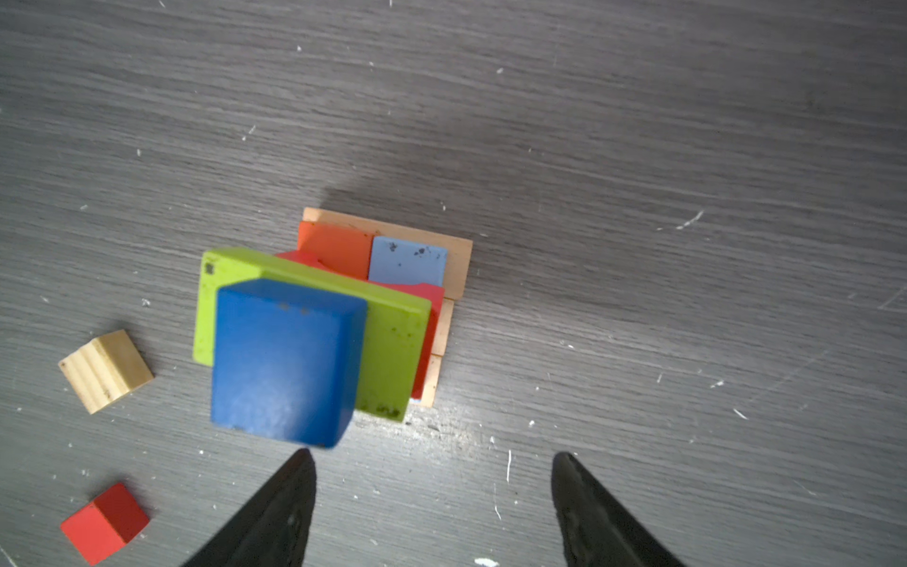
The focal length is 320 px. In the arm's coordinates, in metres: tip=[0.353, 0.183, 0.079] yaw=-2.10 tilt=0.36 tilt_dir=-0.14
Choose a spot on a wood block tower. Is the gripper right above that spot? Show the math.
Wood block tower: at (289, 353)
Where the gripper would land: (452, 374)
Error right in the picture: about -0.028 m
Error up in the picture: about 0.040 m
Picture right, in the arm's axes = (cos(yaw), sin(yaw)) = (cos(-2.10), sin(-2.10)) = (-0.505, -0.863)
Picture up, in the arm's axes = (-sin(yaw), cos(yaw)) = (0.863, -0.505)
Move = error right * picture right + error up * picture up = -0.028 * (-0.505, -0.863) + 0.040 * (0.863, -0.505) = (0.049, 0.004) m
Goal = tip + move = (0.353, 0.183) + (0.049, 0.004) = (0.402, 0.187) m
Length of the move = sqrt(0.049^2 + 0.004^2) = 0.049 m
Lined up (within 0.02 m)? 0.049 >= 0.02, so no
